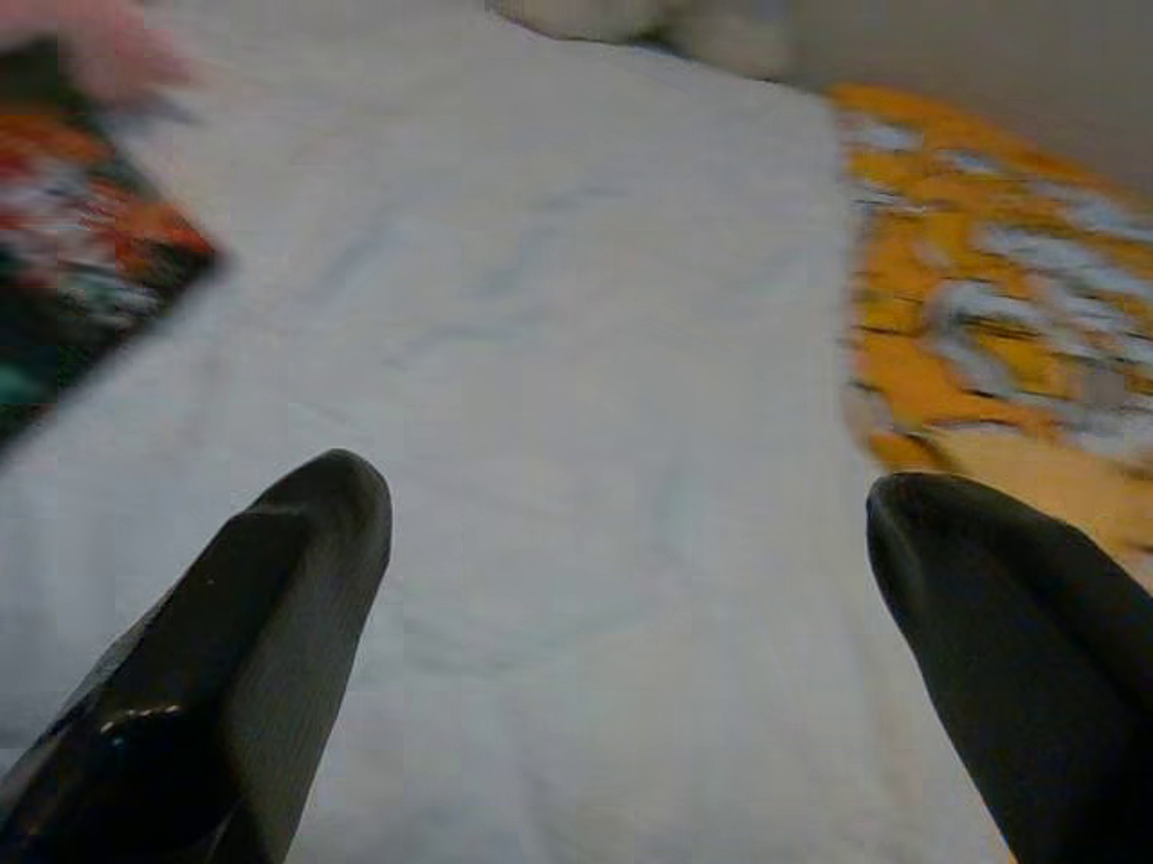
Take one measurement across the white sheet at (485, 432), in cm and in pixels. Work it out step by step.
True size ≈ 43.2 cm
Edges: (38, 432), (844, 432)
Size in pixels = 844 − 38 = 806 px
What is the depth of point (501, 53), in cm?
88.5
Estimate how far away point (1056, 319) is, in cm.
66.2
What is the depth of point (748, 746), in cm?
30.3
